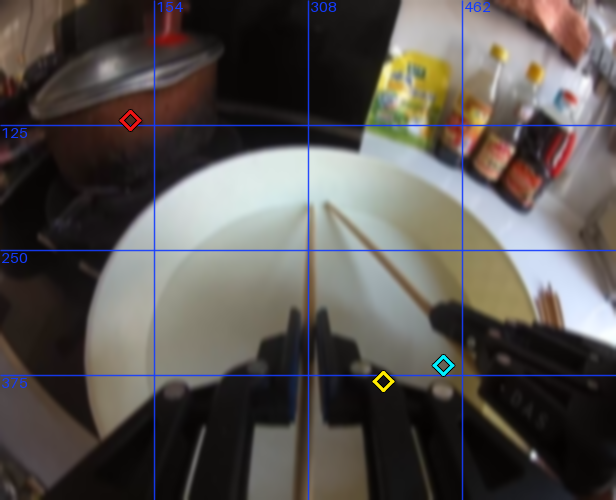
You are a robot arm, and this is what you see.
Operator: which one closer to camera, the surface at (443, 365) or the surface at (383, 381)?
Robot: surface at (383, 381)
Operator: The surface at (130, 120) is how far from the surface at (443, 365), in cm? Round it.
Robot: 29
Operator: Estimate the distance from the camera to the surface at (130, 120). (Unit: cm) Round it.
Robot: 14
